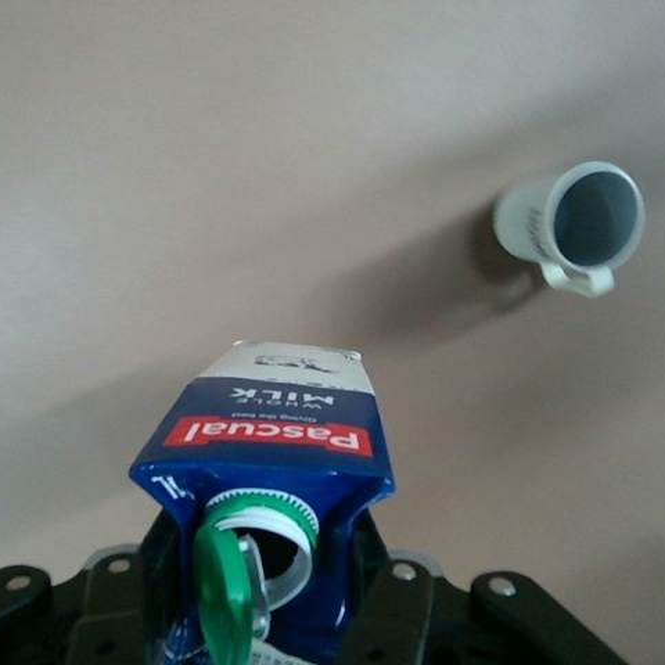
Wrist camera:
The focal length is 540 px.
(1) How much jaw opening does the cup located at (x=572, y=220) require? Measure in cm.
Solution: 10.4 cm.
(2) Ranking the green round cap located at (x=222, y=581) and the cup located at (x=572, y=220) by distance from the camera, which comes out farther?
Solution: The cup.
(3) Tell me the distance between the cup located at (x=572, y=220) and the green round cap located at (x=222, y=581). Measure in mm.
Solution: 490 mm.
